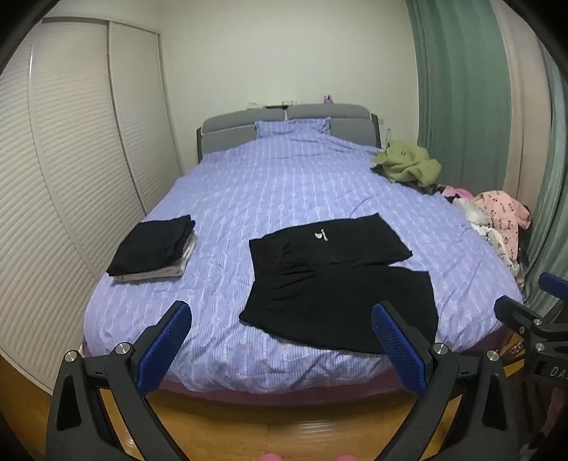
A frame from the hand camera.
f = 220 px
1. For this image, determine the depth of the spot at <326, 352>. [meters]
0.46 m
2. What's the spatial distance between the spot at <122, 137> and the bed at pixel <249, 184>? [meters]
1.35 m
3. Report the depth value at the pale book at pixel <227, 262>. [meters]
I don't see a pale book.
